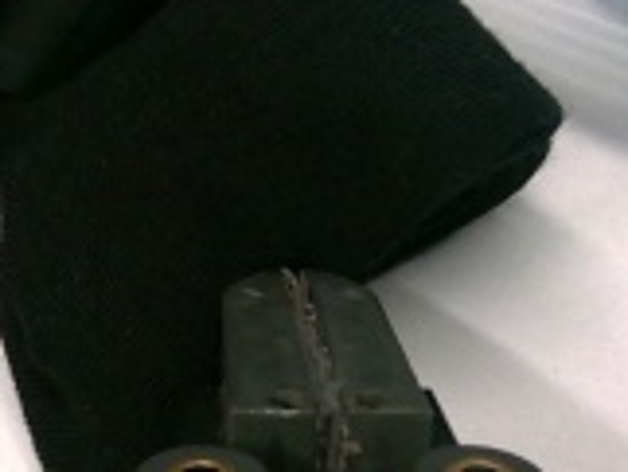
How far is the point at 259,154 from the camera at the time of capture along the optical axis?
0.354ft

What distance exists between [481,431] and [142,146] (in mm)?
57

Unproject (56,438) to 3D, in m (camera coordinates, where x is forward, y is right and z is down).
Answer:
(0.103, -0.033, 0.026)

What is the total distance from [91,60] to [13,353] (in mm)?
42

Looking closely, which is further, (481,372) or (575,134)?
(575,134)

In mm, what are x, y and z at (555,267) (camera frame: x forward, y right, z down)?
(120, 32, 4)

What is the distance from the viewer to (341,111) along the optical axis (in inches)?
4.27

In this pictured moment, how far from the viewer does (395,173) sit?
0.349ft

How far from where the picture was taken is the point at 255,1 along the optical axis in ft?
0.366

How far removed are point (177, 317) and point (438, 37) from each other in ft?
0.155

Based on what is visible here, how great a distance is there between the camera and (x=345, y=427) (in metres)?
0.069

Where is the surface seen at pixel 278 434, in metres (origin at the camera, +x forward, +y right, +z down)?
(0.069, -0.003, 0.016)

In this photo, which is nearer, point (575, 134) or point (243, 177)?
point (243, 177)

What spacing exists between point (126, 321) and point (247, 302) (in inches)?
0.75

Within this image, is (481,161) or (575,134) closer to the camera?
(481,161)

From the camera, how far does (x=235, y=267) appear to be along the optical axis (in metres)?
0.099

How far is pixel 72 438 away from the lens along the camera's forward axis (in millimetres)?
100

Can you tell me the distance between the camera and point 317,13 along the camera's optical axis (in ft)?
0.362

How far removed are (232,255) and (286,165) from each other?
1.3 cm

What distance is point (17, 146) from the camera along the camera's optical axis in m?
0.120

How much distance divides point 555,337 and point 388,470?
5.1 cm
